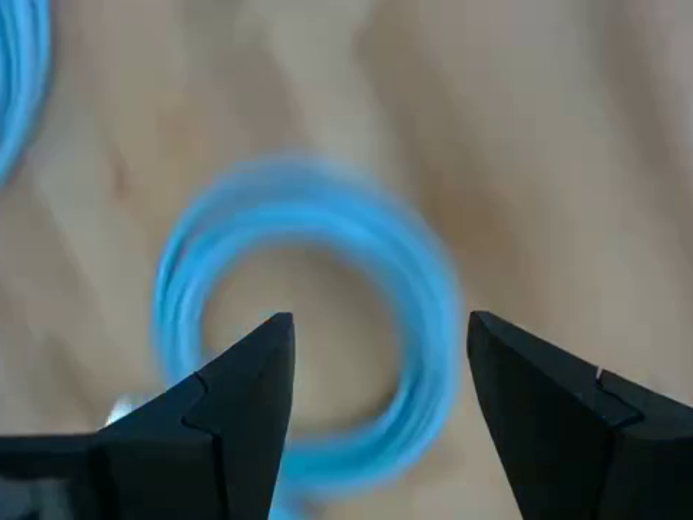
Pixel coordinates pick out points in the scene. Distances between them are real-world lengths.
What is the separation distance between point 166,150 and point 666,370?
23.1 centimetres

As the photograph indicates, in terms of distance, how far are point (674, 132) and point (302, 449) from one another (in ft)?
0.68

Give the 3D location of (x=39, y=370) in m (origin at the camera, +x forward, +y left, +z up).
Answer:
(0.249, 0.163, -0.059)

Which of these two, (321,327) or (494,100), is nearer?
(494,100)

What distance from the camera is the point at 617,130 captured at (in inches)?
6.86

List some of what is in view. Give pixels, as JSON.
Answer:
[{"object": "blue cable coil", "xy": [309, 309]}]

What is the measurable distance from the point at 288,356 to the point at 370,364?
126 millimetres

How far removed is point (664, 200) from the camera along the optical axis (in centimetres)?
17.6

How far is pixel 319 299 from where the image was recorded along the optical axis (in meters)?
0.21

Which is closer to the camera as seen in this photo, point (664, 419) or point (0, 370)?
point (664, 419)

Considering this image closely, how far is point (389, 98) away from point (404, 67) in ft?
0.04

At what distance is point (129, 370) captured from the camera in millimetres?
238

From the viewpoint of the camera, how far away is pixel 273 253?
0.21m

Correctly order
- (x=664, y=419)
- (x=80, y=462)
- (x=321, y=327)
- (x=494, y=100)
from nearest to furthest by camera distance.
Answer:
(x=80, y=462) → (x=664, y=419) → (x=494, y=100) → (x=321, y=327)

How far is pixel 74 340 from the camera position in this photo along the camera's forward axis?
9.47 inches

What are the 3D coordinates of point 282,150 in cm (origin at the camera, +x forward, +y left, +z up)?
(19.9, 2.7, 4.6)

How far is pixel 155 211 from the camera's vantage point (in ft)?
0.71

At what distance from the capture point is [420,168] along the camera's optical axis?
190 mm
